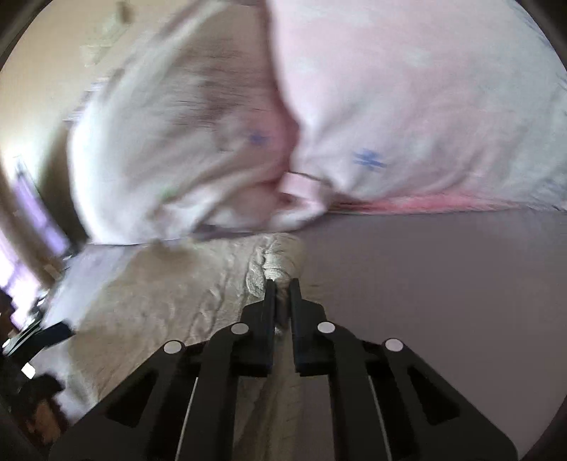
[request] Is a cream knit sweater visible? Write 1 for yes and 0 for no.
[reply] 1
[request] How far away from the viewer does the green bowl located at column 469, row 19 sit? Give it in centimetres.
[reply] No green bowl visible
